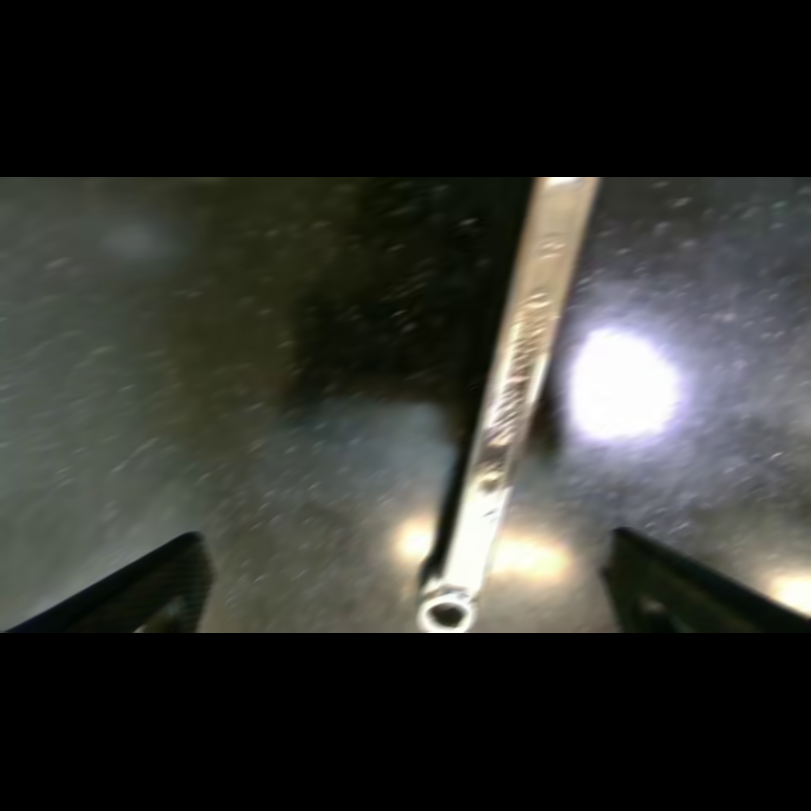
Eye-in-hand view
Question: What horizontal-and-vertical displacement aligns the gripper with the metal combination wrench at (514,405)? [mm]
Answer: Depth aside, aligning with the metal combination wrench at (514,405) needs a move of 29 mm right and 27 mm up.

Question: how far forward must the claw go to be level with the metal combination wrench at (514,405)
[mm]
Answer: Projected onto the approach axis, the distance from the fingertips to the metal combination wrench at (514,405) comes to 29 mm.

